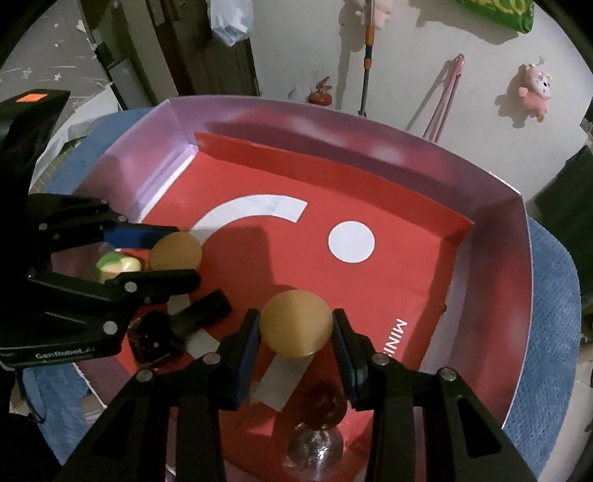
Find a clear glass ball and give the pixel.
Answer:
(315,454)

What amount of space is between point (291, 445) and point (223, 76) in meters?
1.056

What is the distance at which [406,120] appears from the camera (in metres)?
0.989

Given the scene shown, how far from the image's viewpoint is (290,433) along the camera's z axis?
0.339 feet

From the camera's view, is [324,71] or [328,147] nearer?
[328,147]

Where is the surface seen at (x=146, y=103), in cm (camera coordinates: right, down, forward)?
(-143.2, -136.6, 161.2)

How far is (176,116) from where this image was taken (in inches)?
7.84

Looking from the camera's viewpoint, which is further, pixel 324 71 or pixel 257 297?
pixel 324 71

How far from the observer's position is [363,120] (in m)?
0.129

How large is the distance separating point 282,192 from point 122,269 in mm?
138

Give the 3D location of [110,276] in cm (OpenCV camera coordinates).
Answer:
(-13.4, 2.3, 12.6)

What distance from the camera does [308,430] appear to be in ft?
0.286

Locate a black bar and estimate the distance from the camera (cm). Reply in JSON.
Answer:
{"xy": [203, 314], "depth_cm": 13.0}

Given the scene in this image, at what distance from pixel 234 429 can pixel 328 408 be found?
0.216ft

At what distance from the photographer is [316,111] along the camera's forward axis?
138 millimetres

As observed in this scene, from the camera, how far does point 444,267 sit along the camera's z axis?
139 mm

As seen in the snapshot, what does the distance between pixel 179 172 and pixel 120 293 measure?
0.164 m

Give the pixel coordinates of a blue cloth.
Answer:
[556, 335]

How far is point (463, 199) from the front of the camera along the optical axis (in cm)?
12.6
